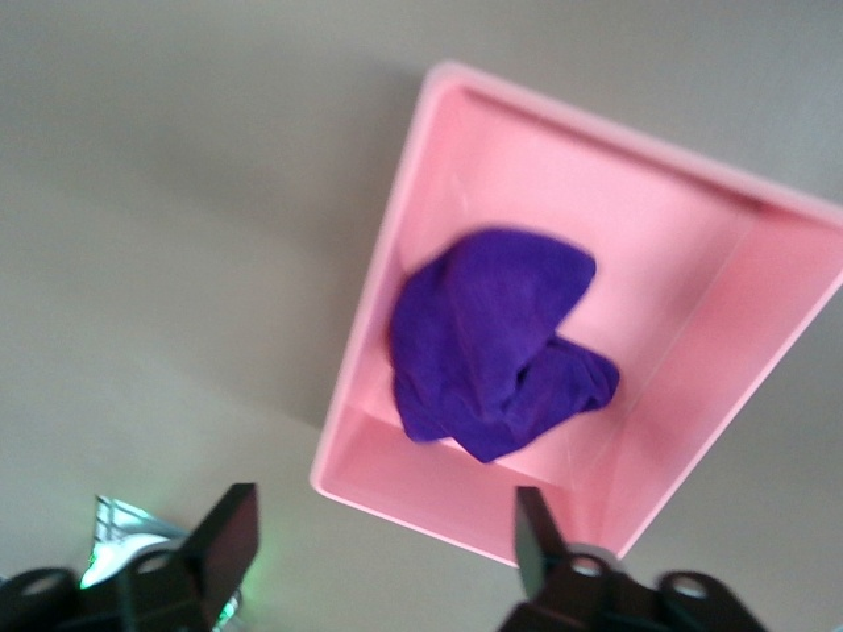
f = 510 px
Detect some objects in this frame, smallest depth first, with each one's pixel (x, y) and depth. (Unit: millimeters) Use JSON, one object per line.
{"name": "pink plastic bin", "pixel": [709, 271], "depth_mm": 378}
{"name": "purple cloth", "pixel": [480, 361], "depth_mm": 385}

